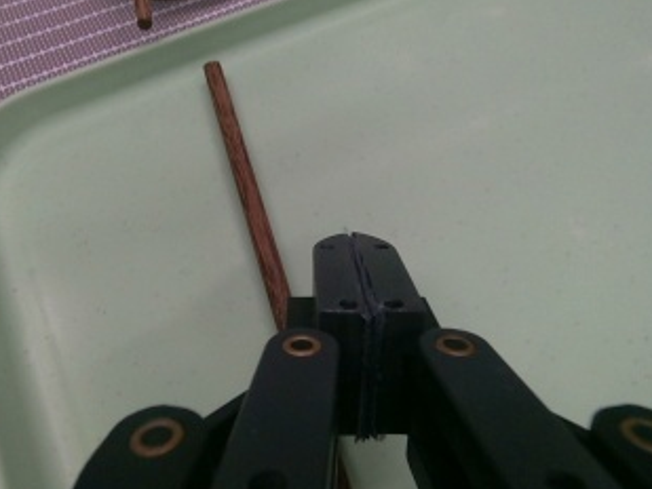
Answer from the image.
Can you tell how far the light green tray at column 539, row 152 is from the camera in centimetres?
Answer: 14.9
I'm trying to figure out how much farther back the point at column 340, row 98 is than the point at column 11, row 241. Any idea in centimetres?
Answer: 3.2
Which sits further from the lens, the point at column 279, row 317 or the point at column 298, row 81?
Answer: point at column 298, row 81
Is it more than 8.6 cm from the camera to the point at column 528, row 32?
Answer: Yes
